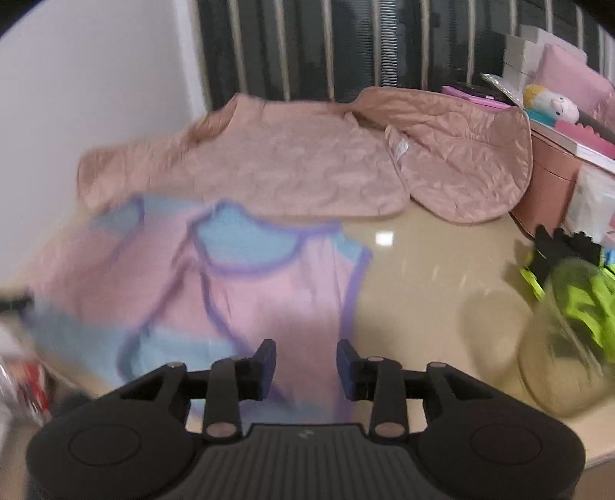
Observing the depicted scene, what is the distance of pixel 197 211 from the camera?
14.24 inches

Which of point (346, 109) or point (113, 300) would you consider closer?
point (113, 300)

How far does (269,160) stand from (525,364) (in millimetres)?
476

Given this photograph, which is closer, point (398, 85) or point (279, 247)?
point (279, 247)

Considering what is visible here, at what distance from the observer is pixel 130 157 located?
588 millimetres

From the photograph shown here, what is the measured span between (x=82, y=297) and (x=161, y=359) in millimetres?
172

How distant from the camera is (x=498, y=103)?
0.40 m

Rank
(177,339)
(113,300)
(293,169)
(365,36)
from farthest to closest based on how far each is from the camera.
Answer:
(365,36) > (293,169) > (113,300) > (177,339)

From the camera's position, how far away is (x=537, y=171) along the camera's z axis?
0.25 metres

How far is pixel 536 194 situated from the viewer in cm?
26.5

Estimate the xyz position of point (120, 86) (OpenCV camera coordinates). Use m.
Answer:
(-0.497, -0.509, 0.510)

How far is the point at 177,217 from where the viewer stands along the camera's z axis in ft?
1.18

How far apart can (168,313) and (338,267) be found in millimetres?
163

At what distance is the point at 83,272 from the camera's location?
0.30 m

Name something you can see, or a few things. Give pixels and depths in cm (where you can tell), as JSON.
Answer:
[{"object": "quilted jacket", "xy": [300, 162], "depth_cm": 45.9}, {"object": "clear jar", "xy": [565, 346]}, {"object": "beige counter", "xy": [423, 269], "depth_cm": 26.7}]

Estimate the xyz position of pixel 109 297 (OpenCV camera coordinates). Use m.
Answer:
(-0.221, 0.021, 0.264)

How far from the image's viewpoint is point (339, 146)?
51.1cm

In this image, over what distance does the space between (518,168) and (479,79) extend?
49.9cm
